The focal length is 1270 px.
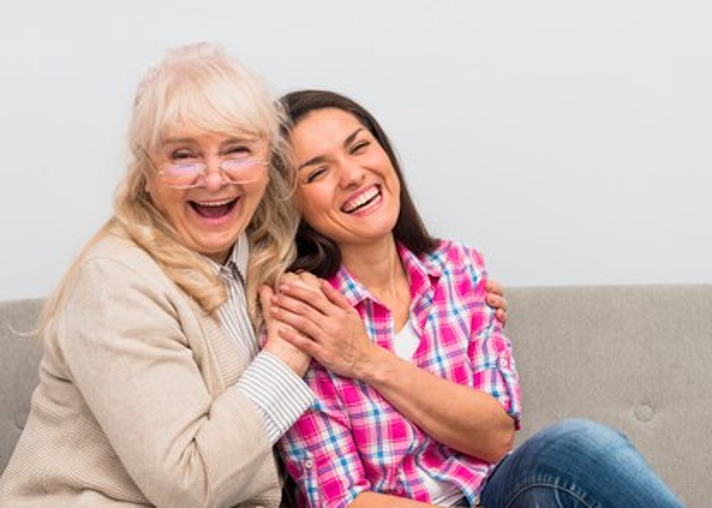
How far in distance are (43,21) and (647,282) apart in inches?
51.8

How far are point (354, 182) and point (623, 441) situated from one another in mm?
560

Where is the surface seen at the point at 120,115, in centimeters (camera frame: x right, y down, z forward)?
(-45, -27, 249)

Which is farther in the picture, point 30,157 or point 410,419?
point 30,157

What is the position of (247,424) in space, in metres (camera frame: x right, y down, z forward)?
(-0.14, 0.22, 1.67)

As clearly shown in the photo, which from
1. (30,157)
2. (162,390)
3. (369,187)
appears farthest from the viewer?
(30,157)

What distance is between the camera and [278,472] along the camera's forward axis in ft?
6.32

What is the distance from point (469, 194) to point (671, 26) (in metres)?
0.53

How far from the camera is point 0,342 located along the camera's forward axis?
2241 millimetres

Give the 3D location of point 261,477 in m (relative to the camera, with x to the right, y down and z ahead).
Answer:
(-0.13, 0.31, 1.74)

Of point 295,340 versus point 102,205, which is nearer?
point 295,340

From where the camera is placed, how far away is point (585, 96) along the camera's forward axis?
2.54 m

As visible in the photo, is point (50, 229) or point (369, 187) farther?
point (50, 229)

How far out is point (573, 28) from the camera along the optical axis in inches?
99.5

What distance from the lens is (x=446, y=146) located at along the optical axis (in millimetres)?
2537

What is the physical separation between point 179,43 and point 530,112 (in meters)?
0.70

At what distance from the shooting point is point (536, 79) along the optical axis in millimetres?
2532

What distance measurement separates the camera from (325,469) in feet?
6.11

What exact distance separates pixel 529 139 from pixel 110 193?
838mm

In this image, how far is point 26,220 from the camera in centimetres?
253

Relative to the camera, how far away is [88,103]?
2493 mm

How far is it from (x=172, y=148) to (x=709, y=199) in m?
1.26

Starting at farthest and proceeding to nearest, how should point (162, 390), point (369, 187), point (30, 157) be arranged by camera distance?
point (30, 157), point (369, 187), point (162, 390)
